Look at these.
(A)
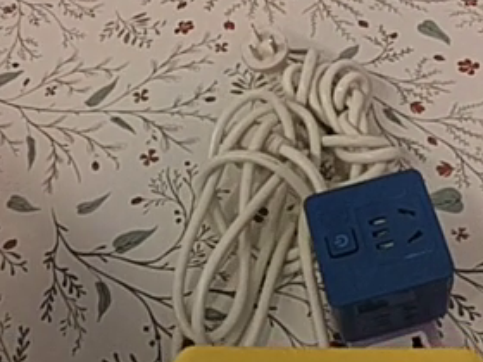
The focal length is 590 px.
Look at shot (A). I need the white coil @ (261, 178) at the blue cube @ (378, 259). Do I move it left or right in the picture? right
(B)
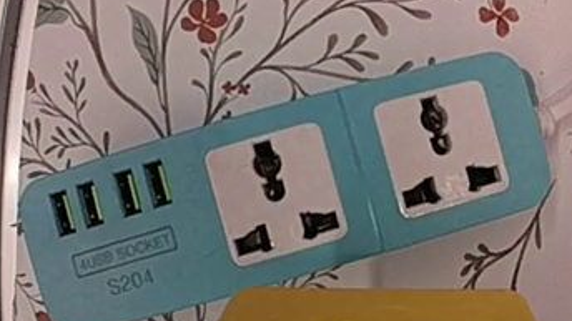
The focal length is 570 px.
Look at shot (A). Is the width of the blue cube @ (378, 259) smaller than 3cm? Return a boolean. false
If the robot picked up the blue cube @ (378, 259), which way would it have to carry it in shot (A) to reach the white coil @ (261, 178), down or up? up
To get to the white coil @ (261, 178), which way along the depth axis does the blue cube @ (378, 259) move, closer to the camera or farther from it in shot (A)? farther
